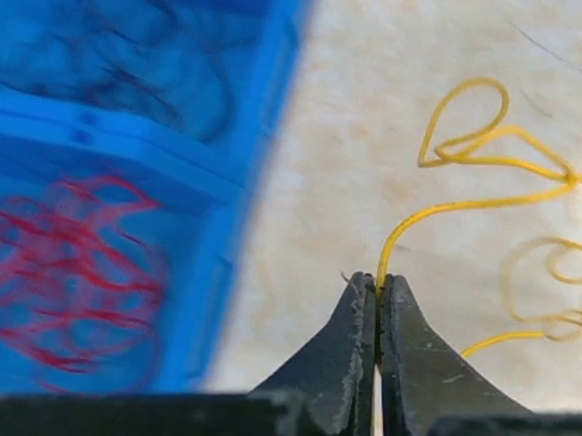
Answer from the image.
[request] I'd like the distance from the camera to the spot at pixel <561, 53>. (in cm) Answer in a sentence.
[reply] The spot at pixel <561, 53> has a depth from the camera of 38.9 cm.
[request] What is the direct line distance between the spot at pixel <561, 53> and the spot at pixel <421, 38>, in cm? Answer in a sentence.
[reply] The straight-line distance between the spot at pixel <561, 53> and the spot at pixel <421, 38> is 9.7 cm.
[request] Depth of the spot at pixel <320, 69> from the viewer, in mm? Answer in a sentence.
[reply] The spot at pixel <320, 69> sits 426 mm from the camera.
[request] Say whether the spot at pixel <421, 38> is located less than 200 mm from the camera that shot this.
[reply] No.
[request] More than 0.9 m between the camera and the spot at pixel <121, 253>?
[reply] No.
